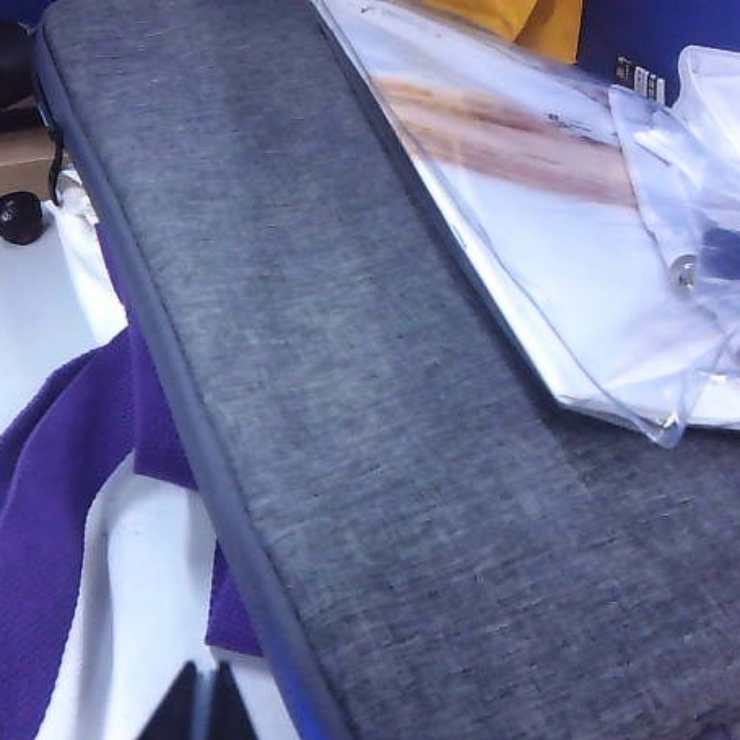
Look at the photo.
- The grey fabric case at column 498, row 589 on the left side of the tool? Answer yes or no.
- no
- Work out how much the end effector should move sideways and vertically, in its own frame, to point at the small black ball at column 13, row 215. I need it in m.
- left by 0.143 m, down by 0.052 m
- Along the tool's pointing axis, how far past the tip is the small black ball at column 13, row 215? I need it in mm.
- ~336 mm
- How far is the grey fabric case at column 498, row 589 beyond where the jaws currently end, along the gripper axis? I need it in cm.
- ~4.1 cm
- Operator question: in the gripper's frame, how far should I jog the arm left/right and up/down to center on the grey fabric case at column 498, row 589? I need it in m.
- right by 0.051 m, down by 0.027 m
